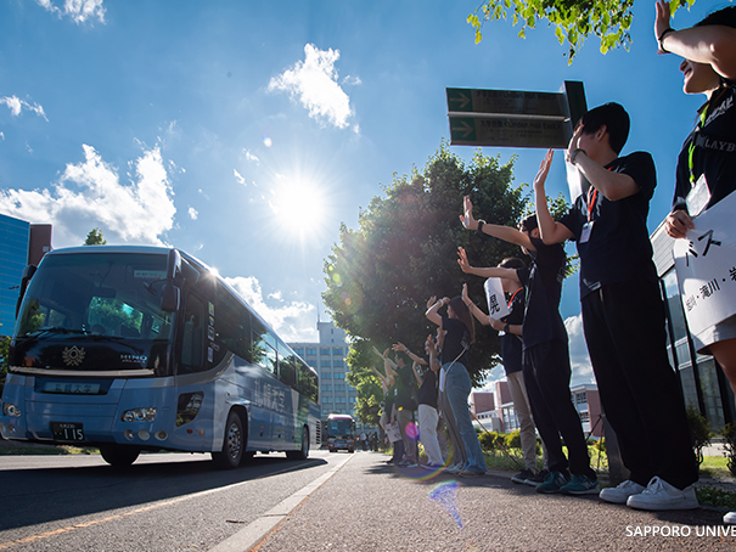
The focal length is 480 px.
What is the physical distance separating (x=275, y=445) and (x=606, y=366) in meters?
9.50

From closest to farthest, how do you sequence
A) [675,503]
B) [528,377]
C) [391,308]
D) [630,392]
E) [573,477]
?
[675,503]
[630,392]
[573,477]
[528,377]
[391,308]

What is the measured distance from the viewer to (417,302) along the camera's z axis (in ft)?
48.3

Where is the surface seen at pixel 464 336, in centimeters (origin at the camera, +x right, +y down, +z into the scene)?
(111, 69, 549)

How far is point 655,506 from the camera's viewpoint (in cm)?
227

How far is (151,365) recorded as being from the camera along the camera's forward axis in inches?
254

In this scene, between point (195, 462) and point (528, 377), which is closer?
point (528, 377)

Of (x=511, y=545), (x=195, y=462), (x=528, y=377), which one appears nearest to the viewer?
(x=511, y=545)

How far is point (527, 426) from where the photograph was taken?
5471mm

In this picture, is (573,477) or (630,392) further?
(573,477)

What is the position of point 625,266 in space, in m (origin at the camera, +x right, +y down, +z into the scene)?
(1.41, -0.05, 2.59)

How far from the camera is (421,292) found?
14.4 m

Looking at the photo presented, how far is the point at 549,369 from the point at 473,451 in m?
2.02

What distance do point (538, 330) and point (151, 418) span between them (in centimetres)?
504

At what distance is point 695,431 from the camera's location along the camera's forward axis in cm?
623

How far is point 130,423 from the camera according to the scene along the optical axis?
243 inches

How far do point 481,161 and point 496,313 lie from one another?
1264cm

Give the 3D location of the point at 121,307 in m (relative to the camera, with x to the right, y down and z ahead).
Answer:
(-3.40, 0.43, 6.78)

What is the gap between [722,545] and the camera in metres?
1.61

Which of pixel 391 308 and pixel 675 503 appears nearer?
pixel 675 503

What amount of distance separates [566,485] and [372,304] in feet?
40.8

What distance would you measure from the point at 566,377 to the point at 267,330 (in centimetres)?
937

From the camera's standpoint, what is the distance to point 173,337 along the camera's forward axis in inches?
266
